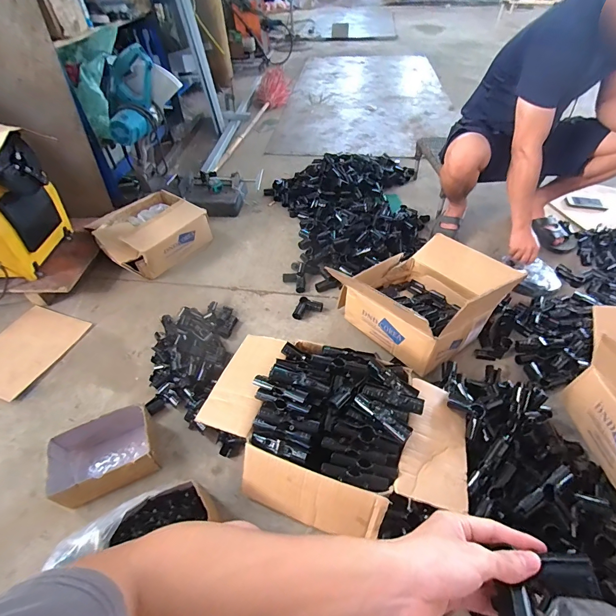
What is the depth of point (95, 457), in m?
0.741
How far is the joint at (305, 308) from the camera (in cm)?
112.1
